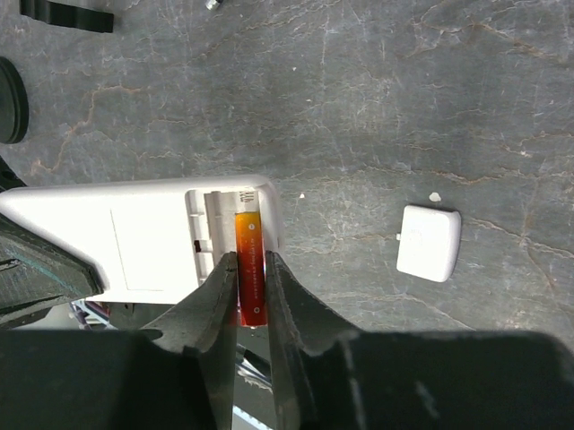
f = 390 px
distance camera pixel (160,102)
(Unit: centimetres)
=> ~36.2 centimeters
distance camera pixel (458,130)
(Unit: centimetres)
=> ~24.9 centimeters
distance camera pixel (132,273)
(Unit: centimetres)
=> ~16.3 centimeters
